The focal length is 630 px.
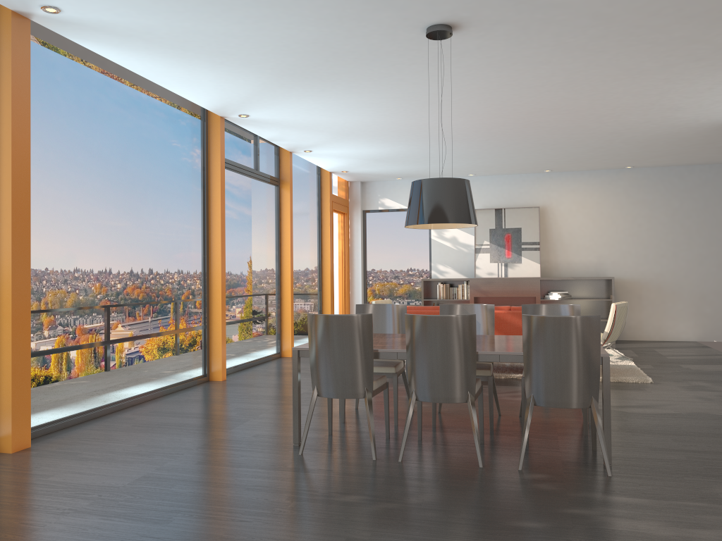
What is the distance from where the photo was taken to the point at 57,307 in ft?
16.8

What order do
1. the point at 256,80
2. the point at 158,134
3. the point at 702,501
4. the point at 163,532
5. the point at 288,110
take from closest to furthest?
the point at 163,532 → the point at 702,501 → the point at 256,80 → the point at 158,134 → the point at 288,110

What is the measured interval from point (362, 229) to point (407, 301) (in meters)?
1.74

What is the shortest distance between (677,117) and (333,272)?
244 inches

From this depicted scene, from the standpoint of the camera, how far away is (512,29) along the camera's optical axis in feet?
16.1

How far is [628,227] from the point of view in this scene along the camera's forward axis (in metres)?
11.4

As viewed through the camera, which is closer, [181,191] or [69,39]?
[69,39]

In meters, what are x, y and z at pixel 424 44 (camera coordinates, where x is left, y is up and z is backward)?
(-0.52, 1.84, -5.19)

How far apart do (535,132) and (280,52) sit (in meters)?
4.38

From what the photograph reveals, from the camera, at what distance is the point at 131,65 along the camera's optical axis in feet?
18.5

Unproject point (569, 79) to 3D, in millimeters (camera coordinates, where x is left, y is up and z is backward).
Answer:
(-2056, 1835, -6170)

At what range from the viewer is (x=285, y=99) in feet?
22.2

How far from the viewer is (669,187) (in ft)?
37.0

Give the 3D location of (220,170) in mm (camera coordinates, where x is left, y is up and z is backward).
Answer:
(1671, 1120, -7427)

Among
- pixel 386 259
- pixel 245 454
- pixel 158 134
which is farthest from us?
pixel 386 259

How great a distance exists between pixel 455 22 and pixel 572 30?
3.18ft

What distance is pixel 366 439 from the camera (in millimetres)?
4680

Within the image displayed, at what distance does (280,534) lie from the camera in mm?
2966

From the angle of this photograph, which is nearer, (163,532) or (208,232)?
(163,532)

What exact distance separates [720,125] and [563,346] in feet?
19.8

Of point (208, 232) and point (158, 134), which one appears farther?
point (208, 232)

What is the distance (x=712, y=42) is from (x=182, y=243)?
5465mm

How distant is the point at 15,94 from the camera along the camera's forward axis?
14.7 ft
